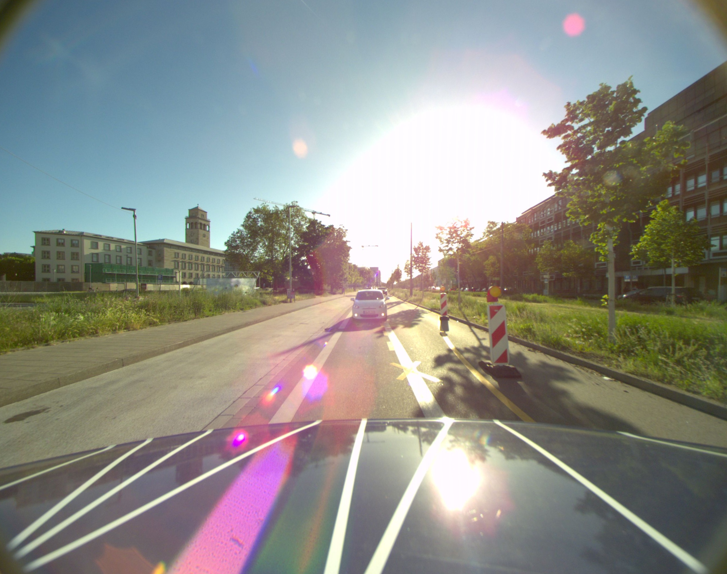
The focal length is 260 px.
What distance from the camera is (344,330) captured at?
10.3 meters

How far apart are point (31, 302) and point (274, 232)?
40.0 m

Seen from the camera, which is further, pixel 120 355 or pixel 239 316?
pixel 239 316

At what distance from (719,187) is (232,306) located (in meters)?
49.9

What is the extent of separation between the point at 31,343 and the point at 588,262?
5105cm

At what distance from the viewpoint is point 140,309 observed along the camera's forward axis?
9.24 meters

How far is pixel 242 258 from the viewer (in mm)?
57667

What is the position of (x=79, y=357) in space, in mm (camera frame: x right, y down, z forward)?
(-5972, 1491, 5422)

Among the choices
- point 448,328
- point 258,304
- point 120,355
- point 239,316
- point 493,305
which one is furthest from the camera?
point 258,304

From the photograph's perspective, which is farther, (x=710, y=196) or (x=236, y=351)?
(x=710, y=196)

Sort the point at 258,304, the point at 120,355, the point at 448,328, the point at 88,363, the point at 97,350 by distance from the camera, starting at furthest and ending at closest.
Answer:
1. the point at 258,304
2. the point at 448,328
3. the point at 97,350
4. the point at 120,355
5. the point at 88,363

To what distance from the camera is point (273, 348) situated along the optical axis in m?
7.21

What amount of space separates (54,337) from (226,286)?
59.9 ft

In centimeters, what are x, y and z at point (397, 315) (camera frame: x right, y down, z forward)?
(197, 166, 1495)

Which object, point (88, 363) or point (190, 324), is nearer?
point (88, 363)

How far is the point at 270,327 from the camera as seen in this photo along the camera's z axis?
1073cm

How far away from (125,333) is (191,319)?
2.82 m

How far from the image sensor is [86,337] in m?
6.72

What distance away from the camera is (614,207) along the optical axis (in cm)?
564

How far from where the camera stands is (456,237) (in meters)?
14.7

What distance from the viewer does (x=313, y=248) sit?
205 ft

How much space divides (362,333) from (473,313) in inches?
269

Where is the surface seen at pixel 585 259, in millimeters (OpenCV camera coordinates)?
(31359, -3804, 36062)
